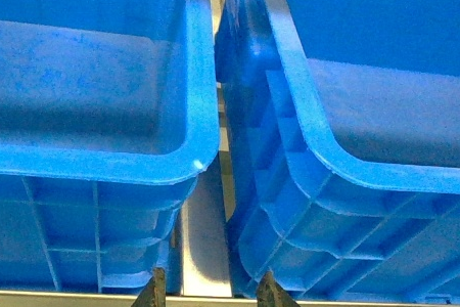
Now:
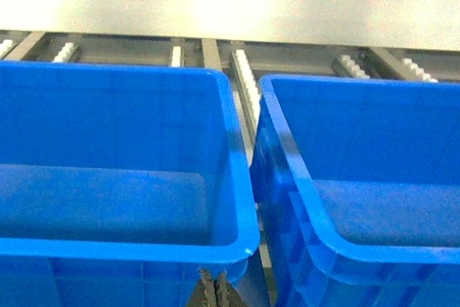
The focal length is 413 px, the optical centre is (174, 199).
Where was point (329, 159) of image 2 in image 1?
[315, 30]
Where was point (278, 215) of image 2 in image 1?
[247, 102]
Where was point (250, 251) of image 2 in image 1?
[202, 165]
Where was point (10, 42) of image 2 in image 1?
out of view
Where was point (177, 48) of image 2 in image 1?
out of view
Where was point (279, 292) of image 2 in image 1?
[238, 202]
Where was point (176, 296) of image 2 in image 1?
[89, 221]
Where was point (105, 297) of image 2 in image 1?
out of view
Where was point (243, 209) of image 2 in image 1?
[198, 92]
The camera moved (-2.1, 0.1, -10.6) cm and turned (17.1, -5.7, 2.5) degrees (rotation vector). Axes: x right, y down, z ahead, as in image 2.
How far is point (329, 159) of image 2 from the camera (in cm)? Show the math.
In image 1: (315, 30)
Lens distortion: small
Corrected for the turn = (315, 30) rotated by (-17.1, 5.7, -2.5) degrees = (345, 152)
Shift in x = 345 - 329 = 16 px
Pixels from centre = 345 - 174 = 171 px
Depth = (focal length * move right - pixels from centre * move ahead) / shift = (413 * (-2.1) - 171 * (-10.6)) / 16 = (-867.3 - (-1812.6)) / 16 = 945.3 / 16 = 59.1 cm
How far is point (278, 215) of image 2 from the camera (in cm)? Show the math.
In image 1: (247, 102)
Lens distortion: small
Corrected for the turn = (247, 102) rotated by (-17.1, 5.7, -2.5) degrees = (286, 222)
Shift in x = 286 - 278 = 8 px, too small to triangulate
Depth by eye ≈ 40.0 cm
